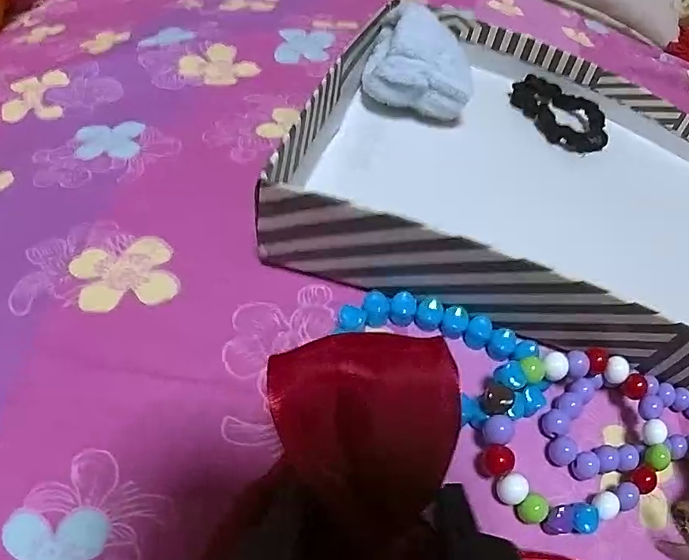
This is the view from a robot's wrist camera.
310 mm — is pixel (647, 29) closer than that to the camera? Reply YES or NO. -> NO
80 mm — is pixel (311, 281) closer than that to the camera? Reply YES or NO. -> NO
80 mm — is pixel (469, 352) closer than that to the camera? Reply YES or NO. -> NO
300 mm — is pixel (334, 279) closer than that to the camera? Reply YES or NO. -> YES
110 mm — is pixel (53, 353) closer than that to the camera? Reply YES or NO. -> NO
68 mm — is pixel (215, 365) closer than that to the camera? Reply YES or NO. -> NO
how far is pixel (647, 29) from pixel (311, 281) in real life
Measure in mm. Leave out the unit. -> 855
